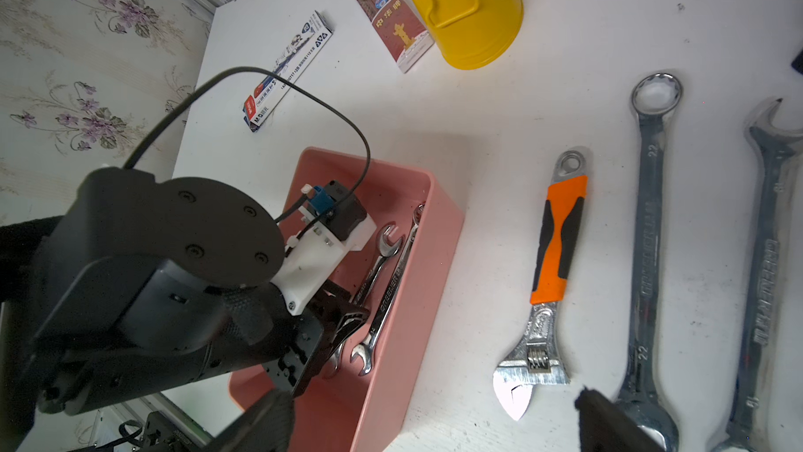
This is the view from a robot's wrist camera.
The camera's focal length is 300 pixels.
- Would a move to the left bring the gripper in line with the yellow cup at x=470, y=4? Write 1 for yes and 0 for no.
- 0
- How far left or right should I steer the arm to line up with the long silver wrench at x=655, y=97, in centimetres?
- 17.9 centimetres to the right, roughly.
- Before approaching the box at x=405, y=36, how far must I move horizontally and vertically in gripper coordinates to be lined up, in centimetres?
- You'd move 2.7 centimetres to the left and 12.9 centimetres up.
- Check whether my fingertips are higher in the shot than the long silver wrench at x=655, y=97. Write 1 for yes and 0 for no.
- 0.
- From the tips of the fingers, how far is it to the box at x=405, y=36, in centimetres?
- I'd put it at 37.6 centimetres.
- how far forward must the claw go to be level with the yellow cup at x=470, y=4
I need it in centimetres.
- Approximately 23.4 centimetres.
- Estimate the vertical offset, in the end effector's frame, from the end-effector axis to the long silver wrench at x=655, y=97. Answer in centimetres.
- Shift 7.5 centimetres up.
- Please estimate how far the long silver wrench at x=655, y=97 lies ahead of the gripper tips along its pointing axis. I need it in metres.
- 0.193 metres in the pointing direction.
